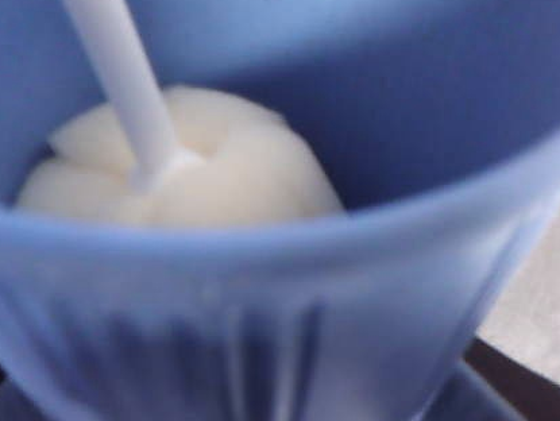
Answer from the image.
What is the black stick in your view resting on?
The stick is white, not black; it meets a cream-coloured lump.
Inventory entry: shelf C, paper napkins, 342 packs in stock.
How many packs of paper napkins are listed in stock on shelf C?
The entry lists 342 packs of paper napkins.
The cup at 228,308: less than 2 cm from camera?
no
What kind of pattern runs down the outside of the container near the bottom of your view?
It has vertical ridges or streaks.
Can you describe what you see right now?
A blurry close-up shows a blue container with a pale, cream-coloured lump and a thin white stick inside it.
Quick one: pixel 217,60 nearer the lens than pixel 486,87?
no
